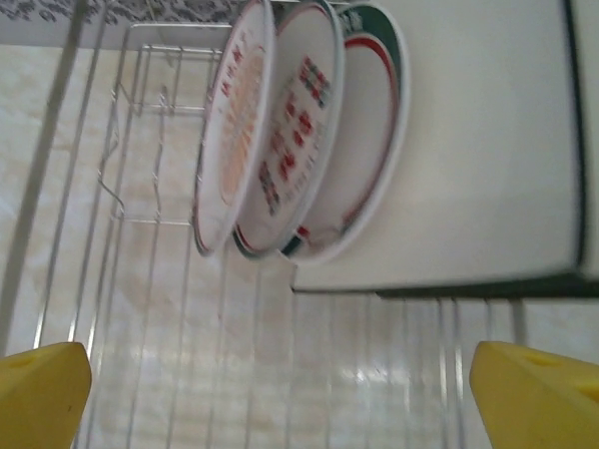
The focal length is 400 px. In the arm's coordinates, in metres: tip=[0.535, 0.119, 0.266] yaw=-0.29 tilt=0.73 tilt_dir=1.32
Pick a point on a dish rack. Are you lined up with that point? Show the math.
Dish rack: at (210, 356)
Where the gripper would land, going straight down: (288, 337)
Error right in the image ≈ -0.065 m
Error up in the image ≈ -0.015 m
Image right, in the arm's axes = (cos(yaw), sin(yaw)) = (cos(-0.29), sin(-0.29)) = (0.958, -0.286)
Image up, in the arm's axes = (-sin(yaw), cos(yaw)) = (0.286, 0.958)
Move = error right × image right + error up × image up = -0.065 × (0.958, -0.286) + (-0.015) × (0.286, 0.958) = (-0.067, 0.004) m
Target = tip + move = (0.535, 0.119) + (-0.067, 0.004) = (0.468, 0.123) m
Distance to move = √((-0.067)² + 0.004²) = 0.067 m
Lined up (within 0.02 m)? 0.067 ≥ 0.02, so no
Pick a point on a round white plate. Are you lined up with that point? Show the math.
Round white plate: at (311, 53)
Where the gripper would land, going straight down: (288, 337)
Error right in the image ≈ 0.017 m
Error up in the image ≈ 0.180 m
Image right, in the arm's axes = (cos(yaw), sin(yaw)) = (cos(-0.29), sin(-0.29)) = (0.958, -0.286)
Image up, in the arm's axes = (-sin(yaw), cos(yaw)) = (0.286, 0.958)
Move = error right × image right + error up × image up = 0.017 × (0.958, -0.286) + 0.180 × (0.286, 0.958) = (0.068, 0.168) m
Target = tip + move = (0.535, 0.119) + (0.068, 0.168) = (0.603, 0.287) m
Distance to move = √(0.068² + 0.168²) = 0.181 m
Lined up (within 0.02 m)? 0.181 ≥ 0.02, so no
